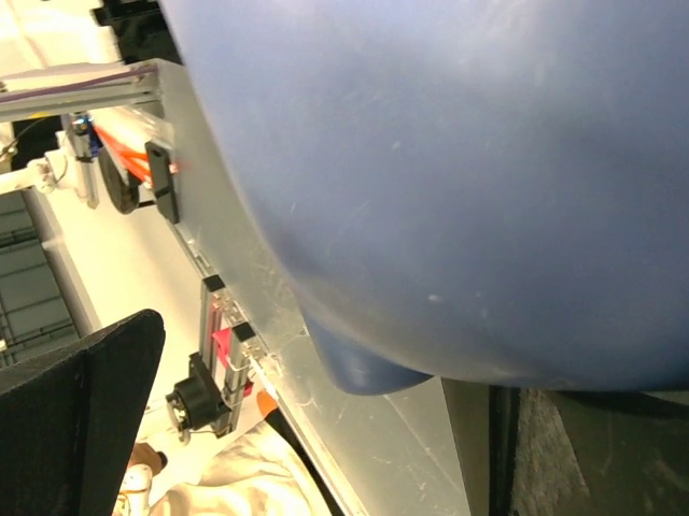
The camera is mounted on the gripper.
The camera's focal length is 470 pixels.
Q: The surface at 348,416 is how far from the camera? Use centimeters.
A: Around 57.5 cm.
Q: Can you see whether the surface at 384,217 or the surface at 53,182 is farther from the camera?
A: The surface at 53,182.
Q: what depth is the surface at 547,442 at
Use centimeters.
A: Around 8.0 cm.
Q: Estimate the camera's range to the surface at 590,361. Use centimeters.
A: Around 6.4 cm.
Q: For this photo, is the surface at 6,436 or the surface at 6,85 closer to the camera?
A: The surface at 6,436.
